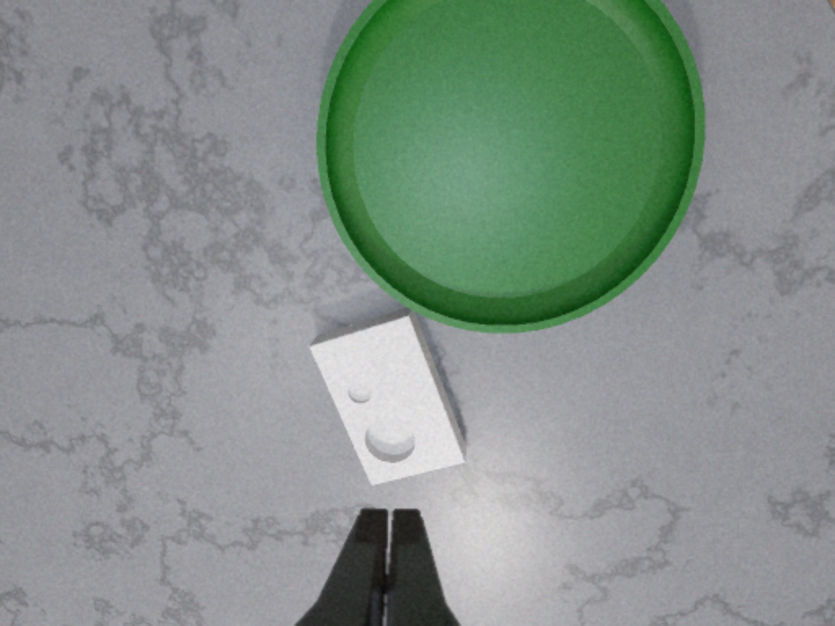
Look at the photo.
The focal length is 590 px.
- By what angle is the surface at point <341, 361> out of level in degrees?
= 0
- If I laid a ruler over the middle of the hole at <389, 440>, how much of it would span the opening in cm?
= 3
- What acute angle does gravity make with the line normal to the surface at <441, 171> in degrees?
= 0
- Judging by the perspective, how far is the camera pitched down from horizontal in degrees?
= 69
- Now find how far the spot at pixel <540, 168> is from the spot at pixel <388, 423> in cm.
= 15
